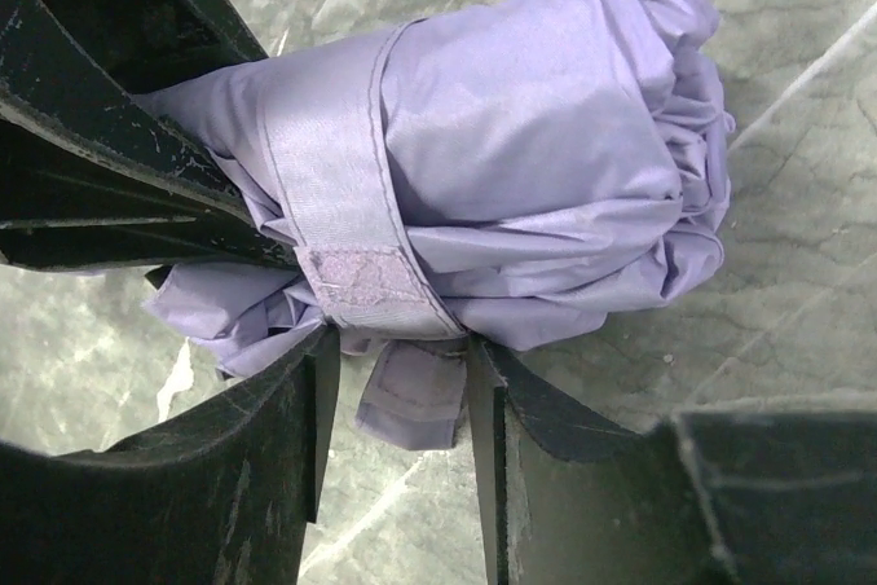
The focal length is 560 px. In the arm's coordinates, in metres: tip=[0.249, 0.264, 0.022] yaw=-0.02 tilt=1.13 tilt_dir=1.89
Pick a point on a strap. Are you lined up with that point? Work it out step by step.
Strap: pixel (320, 113)
Where the gripper would land if it went straight down: (402, 342)
Offset right in the picture: about 0.017 m, after correcting for the viewing angle (in raw pixels, the point is left of the landing spot)
Offset up in the picture: about 0.041 m
Picture right, in the arm's axes = (cos(yaw), sin(yaw)) = (cos(-0.02), sin(-0.02)) = (1.000, -0.020)
Picture up, in the arm's axes = (-sin(yaw), cos(yaw)) = (0.020, 1.000)
Move = offset right * picture right + offset up * picture up = 0.017 * (1.000, -0.020) + 0.041 * (0.020, 1.000) = (0.018, 0.041) m
New position = tip + move = (0.249, 0.264) + (0.018, 0.041) = (0.267, 0.305) m
Distance to move = sqrt(0.018^2 + 0.041^2) = 0.045 m
Lined up (within 0.02 m)? 0.045 >= 0.02, so no
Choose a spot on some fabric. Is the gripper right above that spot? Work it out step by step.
Fabric: pixel (556, 124)
Where the gripper would land if it went straight down: (402, 342)
Offset right in the picture: about 0.060 m
Offset up in the picture: about 0.031 m
Picture right, in the arm's axes = (cos(yaw), sin(yaw)) = (cos(-0.02), sin(-0.02)) = (1.000, -0.020)
Picture up, in the arm's axes = (-sin(yaw), cos(yaw)) = (0.020, 1.000)
Move = offset right * picture right + offset up * picture up = 0.060 * (1.000, -0.020) + 0.031 * (0.020, 1.000) = (0.061, 0.030) m
New position = tip + move = (0.249, 0.264) + (0.061, 0.030) = (0.310, 0.294) m
Distance to move = sqrt(0.061^2 + 0.030^2) = 0.068 m
Lined up (within 0.02 m)? 0.068 >= 0.02, so no
